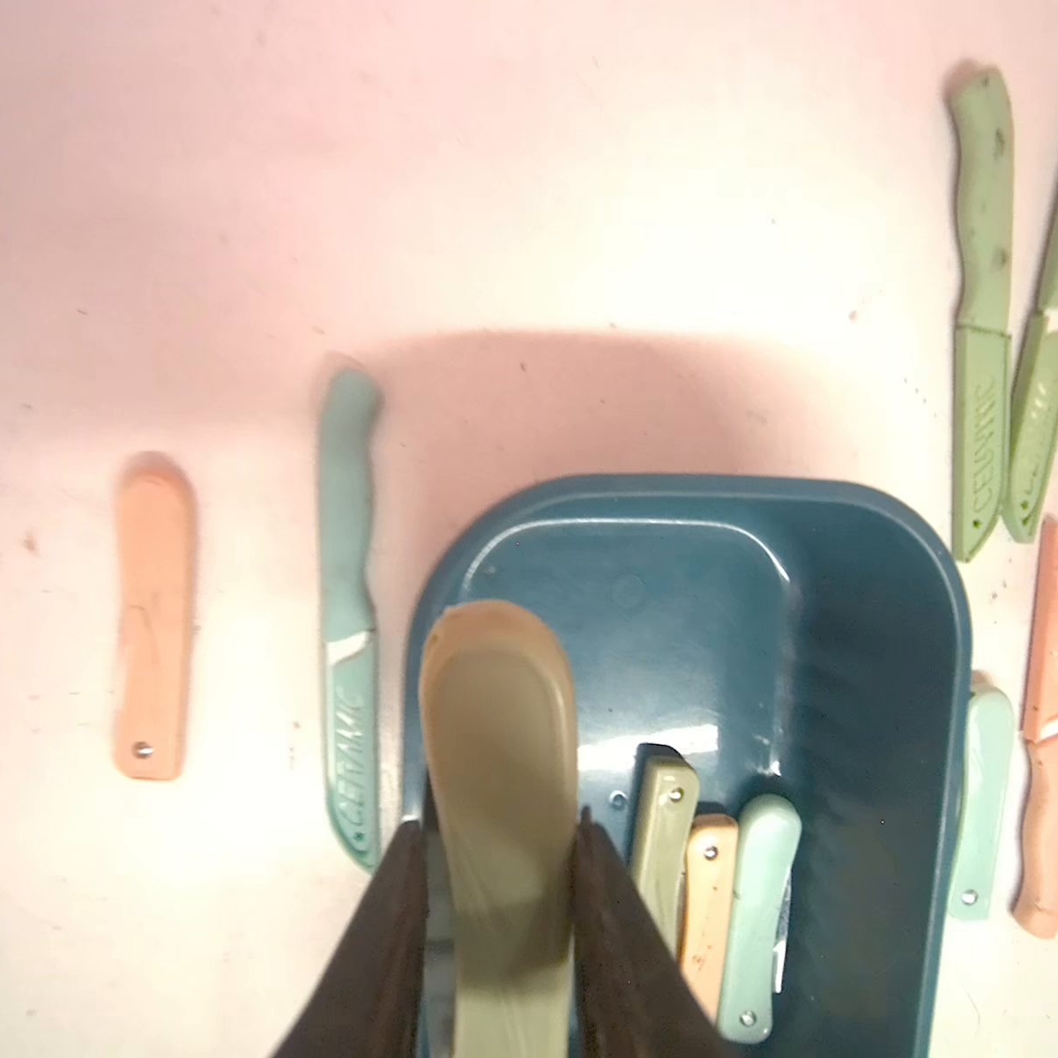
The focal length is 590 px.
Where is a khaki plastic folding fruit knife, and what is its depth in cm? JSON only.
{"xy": [496, 733], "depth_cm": 8.8}
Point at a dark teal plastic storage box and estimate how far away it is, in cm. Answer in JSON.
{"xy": [699, 622], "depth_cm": 22.3}
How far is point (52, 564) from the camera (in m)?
0.196
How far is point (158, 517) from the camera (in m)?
0.197
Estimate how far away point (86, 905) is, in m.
0.210
